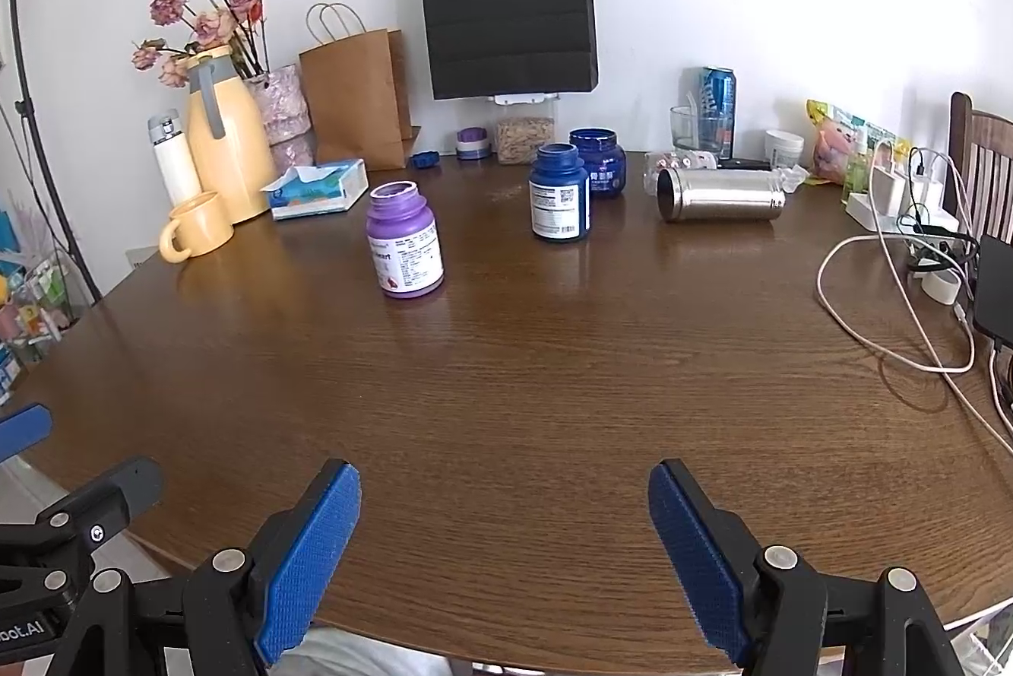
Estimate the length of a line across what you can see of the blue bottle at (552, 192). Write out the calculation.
Actual span ≈ 6.1 cm
Edge pixels: (530, 193), (589, 191)
Span in the image = √((589 - 530)² + (193 - 191)²) = 59 px
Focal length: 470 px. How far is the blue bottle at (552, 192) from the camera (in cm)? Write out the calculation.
Distance from the camera = focal length · actual span / span in the image = 470 · 6.1 / 59 = 48.6 cm
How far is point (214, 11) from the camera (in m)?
0.526
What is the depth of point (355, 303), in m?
0.433
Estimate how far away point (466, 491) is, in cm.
26.0
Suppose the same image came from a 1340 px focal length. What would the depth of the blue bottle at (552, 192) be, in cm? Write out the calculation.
Distance from the camera = focal length · actual span / span in the image = 1340 · 6.1 / 59 = 138.5 cm
